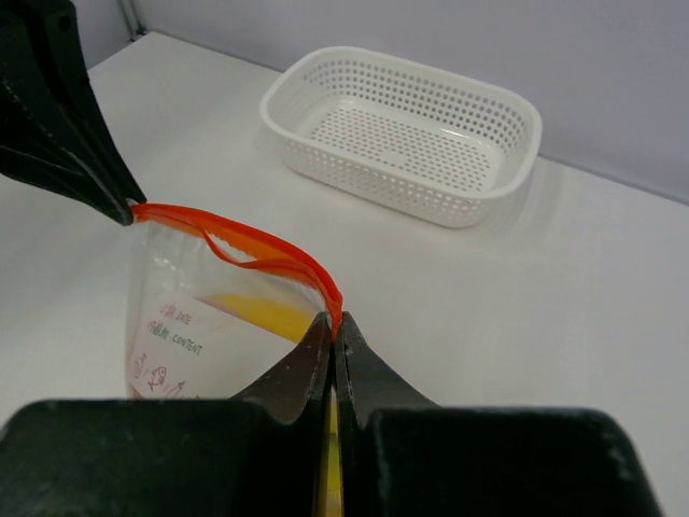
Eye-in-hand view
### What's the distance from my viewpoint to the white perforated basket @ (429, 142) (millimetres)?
about 651 millimetres

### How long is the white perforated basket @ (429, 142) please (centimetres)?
about 35 centimetres

